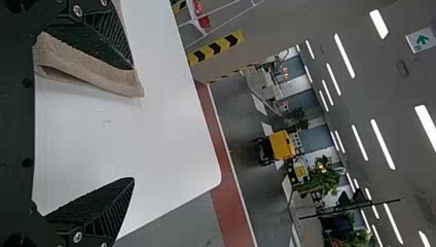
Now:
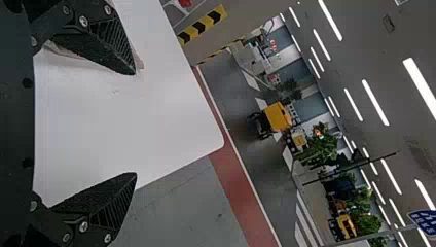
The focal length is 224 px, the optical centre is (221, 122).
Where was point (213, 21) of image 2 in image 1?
[229, 44]
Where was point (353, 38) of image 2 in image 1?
[365, 77]
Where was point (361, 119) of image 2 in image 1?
[366, 159]
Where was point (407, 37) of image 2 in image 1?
[421, 84]
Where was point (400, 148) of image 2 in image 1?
[405, 195]
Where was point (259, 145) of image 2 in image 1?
[259, 171]
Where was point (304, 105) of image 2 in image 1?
[310, 136]
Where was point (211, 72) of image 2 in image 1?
[220, 92]
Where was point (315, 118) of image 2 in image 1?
[319, 151]
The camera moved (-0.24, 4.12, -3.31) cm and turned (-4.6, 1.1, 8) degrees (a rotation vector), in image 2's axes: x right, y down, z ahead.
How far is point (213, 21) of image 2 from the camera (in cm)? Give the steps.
Same point in image 1: (229, 44)
Lens distortion: small
Corrected for the turn = (229, 44) rotated by (4.6, -1.1, -8) degrees = (212, 23)
Shift in y = 23 - 21 = 2 px, too small to triangulate
Depth ≈ 225.4 cm
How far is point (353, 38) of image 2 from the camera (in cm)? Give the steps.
Same point in image 1: (365, 77)
Lens distortion: small
Corrected for the turn = (365, 77) rotated by (4.6, -1.1, -8) degrees = (353, 39)
Shift in y = 39 - 38 = 1 px, too small to triangulate
Depth ≈ 502.8 cm
